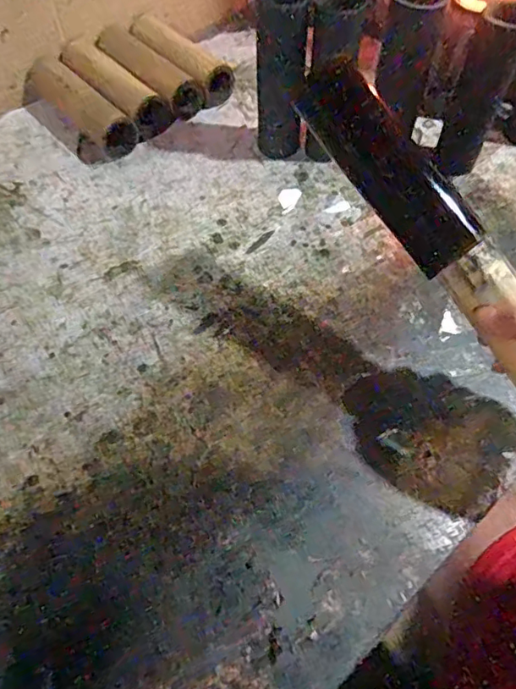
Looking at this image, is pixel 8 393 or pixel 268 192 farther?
pixel 268 192

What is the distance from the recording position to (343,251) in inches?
22.41

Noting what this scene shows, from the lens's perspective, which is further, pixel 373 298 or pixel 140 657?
pixel 373 298

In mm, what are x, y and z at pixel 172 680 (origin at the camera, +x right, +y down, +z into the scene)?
(-57, 223, 346)

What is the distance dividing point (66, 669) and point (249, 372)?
264 millimetres

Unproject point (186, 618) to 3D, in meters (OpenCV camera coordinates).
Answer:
(-0.051, 0.194, 0.369)

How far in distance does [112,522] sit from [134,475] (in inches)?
1.58

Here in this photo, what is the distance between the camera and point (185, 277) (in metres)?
0.548

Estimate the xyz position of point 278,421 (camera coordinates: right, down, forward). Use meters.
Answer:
(0.018, 0.068, 0.457)

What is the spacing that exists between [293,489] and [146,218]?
1.141 feet

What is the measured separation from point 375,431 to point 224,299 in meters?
0.200

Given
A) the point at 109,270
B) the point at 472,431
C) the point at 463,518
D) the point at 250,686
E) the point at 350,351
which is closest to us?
the point at 250,686

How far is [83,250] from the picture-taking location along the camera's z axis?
0.564m

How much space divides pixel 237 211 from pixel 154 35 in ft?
1.016

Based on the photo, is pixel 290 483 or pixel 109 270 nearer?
pixel 290 483

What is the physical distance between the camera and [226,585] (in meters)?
0.382

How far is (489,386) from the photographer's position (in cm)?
47.6

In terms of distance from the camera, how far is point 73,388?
47.4cm

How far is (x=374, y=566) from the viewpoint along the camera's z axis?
0.392 meters

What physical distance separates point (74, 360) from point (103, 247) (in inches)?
5.63

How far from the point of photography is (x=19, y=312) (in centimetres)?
52.0

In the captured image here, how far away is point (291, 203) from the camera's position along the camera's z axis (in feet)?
1.992

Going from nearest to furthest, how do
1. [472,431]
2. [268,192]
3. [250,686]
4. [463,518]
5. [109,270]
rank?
[250,686], [463,518], [472,431], [109,270], [268,192]
